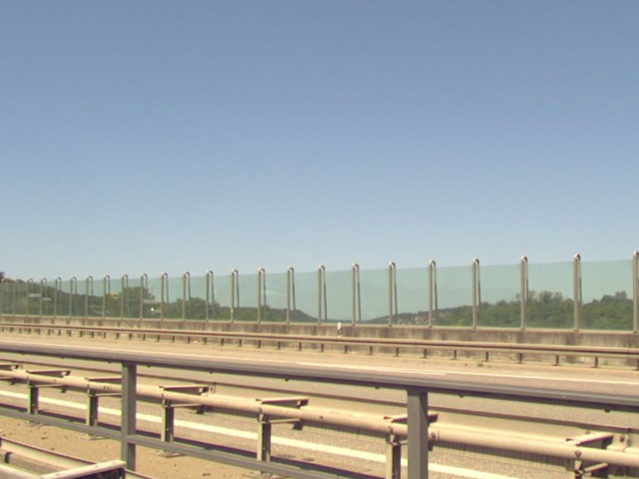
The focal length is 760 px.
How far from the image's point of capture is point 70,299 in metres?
48.1

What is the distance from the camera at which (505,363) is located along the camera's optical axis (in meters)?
25.2

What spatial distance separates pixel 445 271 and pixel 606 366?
24.5 ft

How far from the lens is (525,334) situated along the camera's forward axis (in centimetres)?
2556

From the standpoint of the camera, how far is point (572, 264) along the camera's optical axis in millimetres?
24630

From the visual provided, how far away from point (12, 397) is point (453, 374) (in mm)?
12111

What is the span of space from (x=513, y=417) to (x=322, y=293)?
22.0 metres

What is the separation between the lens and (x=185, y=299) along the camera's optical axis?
130 feet

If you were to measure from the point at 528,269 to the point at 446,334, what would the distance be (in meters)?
4.07

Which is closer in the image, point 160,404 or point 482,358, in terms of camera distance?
point 160,404

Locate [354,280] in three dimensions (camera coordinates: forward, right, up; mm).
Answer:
(31296, 1472, -1683)

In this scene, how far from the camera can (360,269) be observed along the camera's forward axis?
103ft

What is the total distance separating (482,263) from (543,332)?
11.8 feet

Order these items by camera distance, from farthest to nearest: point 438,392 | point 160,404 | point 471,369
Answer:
point 471,369, point 438,392, point 160,404

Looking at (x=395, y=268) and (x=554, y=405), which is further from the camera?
(x=395, y=268)

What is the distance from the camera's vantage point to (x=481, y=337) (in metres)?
26.7

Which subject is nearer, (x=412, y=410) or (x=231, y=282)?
(x=412, y=410)

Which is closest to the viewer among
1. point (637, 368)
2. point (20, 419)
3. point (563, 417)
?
point (20, 419)

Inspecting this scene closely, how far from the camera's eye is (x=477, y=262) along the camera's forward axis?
27135mm

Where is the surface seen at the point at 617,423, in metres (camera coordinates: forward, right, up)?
(10.43, 4.24, -2.54)

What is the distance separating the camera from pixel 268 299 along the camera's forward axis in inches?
1399

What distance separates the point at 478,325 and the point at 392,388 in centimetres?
1171

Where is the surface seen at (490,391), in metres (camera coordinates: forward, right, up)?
(15.11, 3.48, -3.02)
